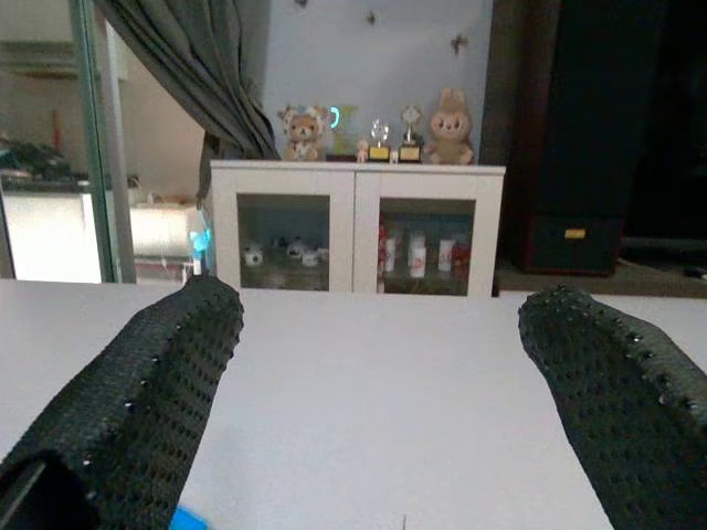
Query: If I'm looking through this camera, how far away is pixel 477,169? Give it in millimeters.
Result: 983 mm
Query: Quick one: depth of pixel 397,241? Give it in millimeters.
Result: 1055 mm
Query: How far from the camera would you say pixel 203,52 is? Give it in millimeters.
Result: 1170 mm
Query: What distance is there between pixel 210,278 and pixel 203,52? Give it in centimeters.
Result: 125.7 cm
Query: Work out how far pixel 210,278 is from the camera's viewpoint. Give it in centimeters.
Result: 9.9 cm
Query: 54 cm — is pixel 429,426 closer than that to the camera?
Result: Yes
